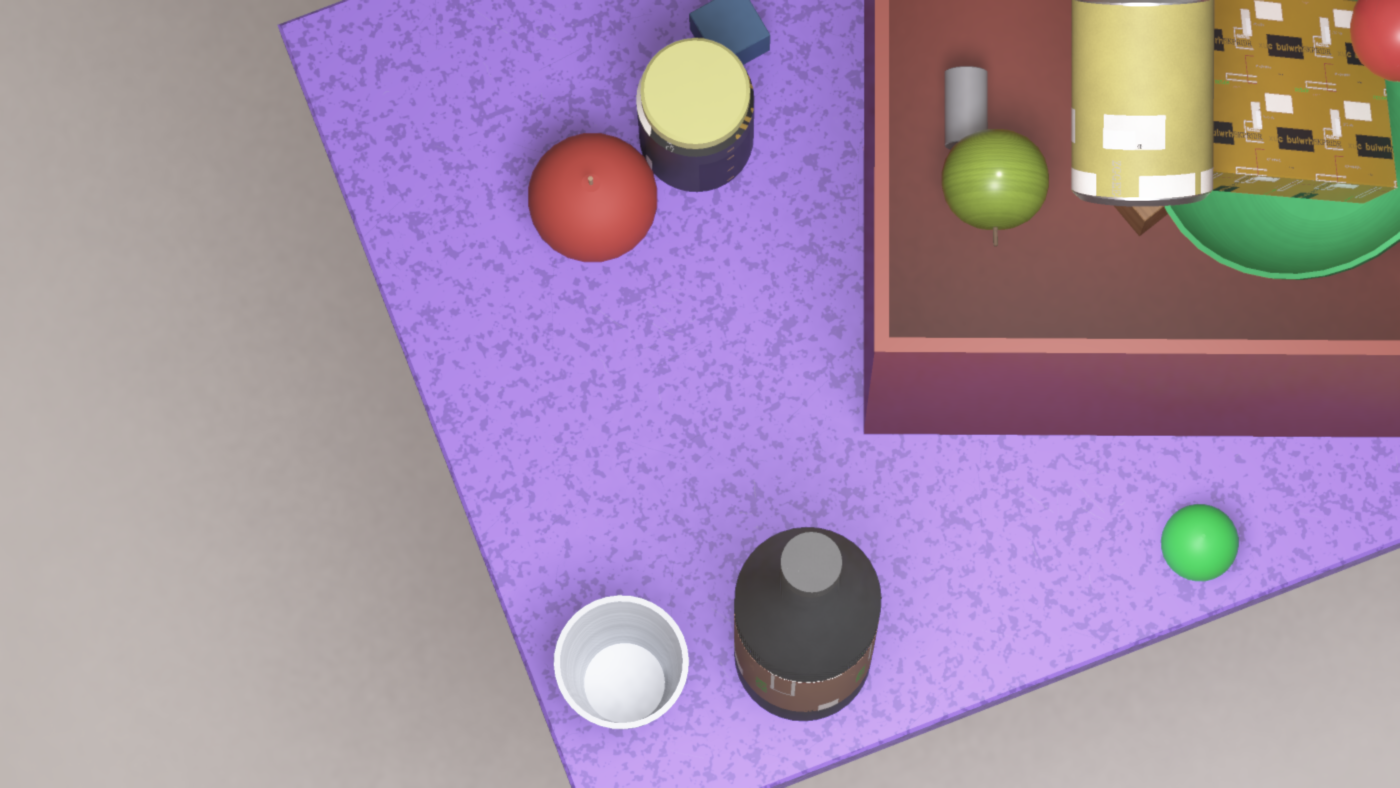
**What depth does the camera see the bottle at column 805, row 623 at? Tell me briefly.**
Depth: 8.1 ft.

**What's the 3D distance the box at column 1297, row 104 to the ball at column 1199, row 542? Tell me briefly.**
Straight line: 0.8 ft.

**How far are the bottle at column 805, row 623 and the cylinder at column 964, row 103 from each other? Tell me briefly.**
approx 1.3 ft

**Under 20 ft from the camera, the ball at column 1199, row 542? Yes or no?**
yes

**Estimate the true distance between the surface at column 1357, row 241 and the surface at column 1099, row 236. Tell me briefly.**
Close to 0.5 ft.

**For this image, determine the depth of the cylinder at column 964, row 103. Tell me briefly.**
The cylinder at column 964, row 103 sits about 9.0 ft away.

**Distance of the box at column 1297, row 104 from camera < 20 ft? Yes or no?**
yes

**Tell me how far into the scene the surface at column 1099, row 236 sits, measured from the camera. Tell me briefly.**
9.0 ft.

